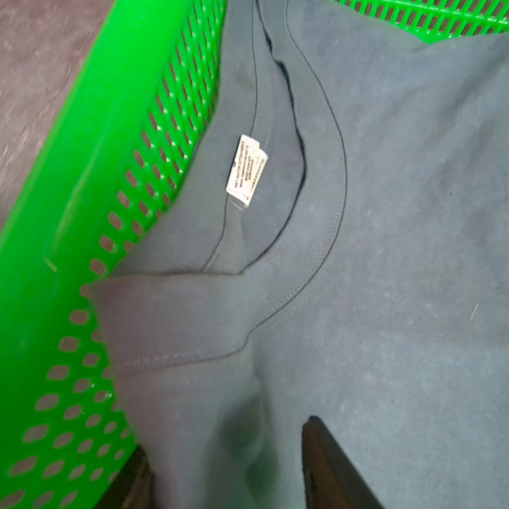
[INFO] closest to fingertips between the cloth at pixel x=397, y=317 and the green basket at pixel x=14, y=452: the green basket
